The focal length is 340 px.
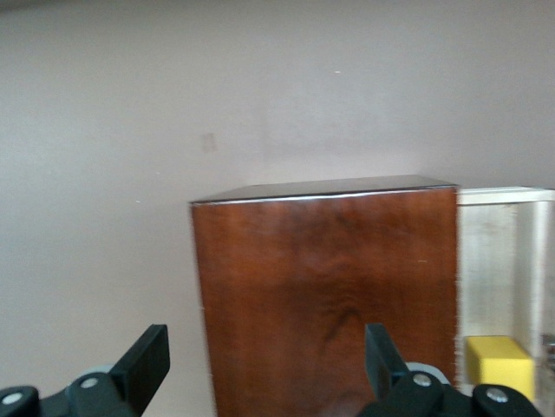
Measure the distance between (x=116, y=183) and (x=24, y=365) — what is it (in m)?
0.445

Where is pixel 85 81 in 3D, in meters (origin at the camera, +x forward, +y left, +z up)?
(0.570, 0.333, 0.224)

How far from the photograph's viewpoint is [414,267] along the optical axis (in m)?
0.310

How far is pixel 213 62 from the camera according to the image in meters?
0.525

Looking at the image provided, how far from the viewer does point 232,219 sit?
33.4 centimetres

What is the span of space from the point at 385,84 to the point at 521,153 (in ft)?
0.696

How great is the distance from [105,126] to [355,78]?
422 mm

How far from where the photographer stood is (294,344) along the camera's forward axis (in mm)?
342

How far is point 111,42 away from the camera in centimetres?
55.1

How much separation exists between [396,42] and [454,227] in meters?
0.308

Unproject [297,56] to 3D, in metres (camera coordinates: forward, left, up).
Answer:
(0.501, -0.025, 0.232)

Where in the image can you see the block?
[499, 365]

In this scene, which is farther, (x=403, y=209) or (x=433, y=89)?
(x=433, y=89)

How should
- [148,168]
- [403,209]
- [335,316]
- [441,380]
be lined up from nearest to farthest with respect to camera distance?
[441,380] → [403,209] → [335,316] → [148,168]

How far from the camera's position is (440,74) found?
0.469 m

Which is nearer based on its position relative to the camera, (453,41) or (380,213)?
(380,213)

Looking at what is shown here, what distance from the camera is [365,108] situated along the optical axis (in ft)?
1.621

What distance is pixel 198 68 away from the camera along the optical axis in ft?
1.741

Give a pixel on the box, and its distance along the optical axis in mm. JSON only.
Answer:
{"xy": [329, 279], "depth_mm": 325}
